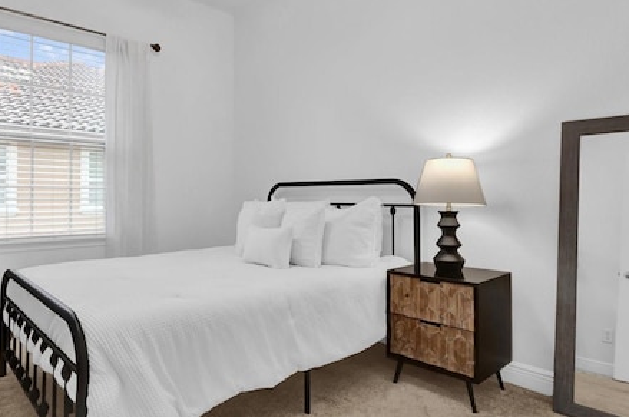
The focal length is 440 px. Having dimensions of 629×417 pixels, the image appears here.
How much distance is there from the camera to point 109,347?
1440mm

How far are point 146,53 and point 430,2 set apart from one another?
2.33 metres

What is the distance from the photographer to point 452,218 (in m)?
2.62

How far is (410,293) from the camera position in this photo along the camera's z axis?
2.53m

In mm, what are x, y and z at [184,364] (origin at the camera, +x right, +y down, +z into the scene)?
(-503, 597, 1663)

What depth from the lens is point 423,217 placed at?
3.03m

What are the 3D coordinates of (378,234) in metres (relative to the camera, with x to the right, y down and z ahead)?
(0.41, 0.17, 2.95)

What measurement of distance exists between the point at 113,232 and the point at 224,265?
1.39 meters

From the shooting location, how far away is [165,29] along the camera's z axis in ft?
12.7

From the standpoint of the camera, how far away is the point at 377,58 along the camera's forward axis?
128 inches

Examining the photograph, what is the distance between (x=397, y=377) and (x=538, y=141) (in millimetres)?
1529

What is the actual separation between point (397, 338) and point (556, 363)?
0.77 meters

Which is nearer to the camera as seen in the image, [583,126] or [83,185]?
[583,126]

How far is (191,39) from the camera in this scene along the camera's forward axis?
408 centimetres

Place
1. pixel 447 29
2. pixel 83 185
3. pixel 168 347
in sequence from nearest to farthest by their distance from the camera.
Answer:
pixel 168 347 < pixel 447 29 < pixel 83 185

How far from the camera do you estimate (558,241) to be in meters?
2.48

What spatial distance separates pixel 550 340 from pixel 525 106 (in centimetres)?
128

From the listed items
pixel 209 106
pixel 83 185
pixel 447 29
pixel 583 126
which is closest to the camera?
pixel 583 126

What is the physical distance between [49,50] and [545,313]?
3.79m

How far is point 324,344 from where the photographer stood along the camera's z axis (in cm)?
226

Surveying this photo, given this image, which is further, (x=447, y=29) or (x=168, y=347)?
(x=447, y=29)

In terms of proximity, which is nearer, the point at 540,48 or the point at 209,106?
the point at 540,48

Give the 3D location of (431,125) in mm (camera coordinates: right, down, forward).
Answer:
(753, -546, 2964)
